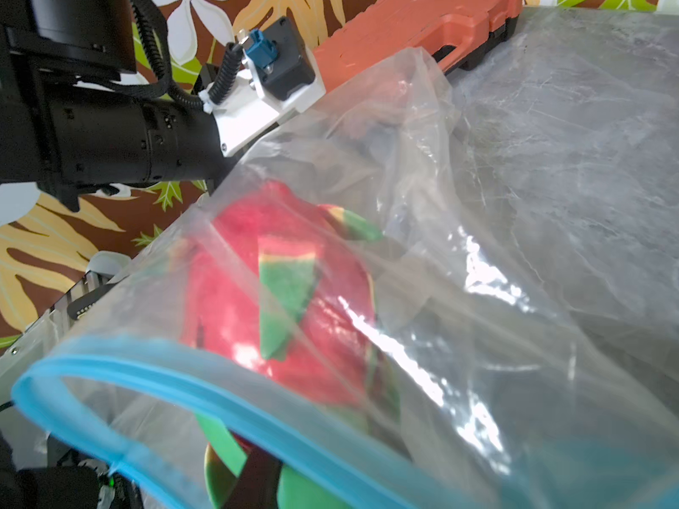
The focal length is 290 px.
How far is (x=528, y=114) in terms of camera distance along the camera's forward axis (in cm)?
32.5

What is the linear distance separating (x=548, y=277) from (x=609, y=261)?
4.3cm

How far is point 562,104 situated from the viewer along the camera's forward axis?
0.317m

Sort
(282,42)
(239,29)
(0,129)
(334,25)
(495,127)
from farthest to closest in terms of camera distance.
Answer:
(334,25) → (239,29) → (495,127) → (282,42) → (0,129)

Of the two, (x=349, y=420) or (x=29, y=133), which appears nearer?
(x=349, y=420)

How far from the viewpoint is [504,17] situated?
359 millimetres

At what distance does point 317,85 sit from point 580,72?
1.054ft

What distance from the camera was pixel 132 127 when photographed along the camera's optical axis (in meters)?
0.178

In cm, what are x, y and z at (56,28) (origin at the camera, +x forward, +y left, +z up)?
(14.0, 14.8, 11.0)

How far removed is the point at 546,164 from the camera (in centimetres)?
28.8

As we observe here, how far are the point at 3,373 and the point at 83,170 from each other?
17.21 inches

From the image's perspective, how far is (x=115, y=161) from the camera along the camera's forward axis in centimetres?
17.5

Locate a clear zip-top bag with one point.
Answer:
(425, 176)

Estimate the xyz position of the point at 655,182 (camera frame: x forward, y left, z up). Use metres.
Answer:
(0.251, -0.262, 0.056)

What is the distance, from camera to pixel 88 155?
0.534 ft

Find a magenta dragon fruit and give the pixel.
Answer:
(267, 283)

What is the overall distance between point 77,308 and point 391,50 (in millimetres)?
517

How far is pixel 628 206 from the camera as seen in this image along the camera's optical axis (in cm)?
24.8

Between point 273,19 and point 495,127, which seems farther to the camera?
point 273,19
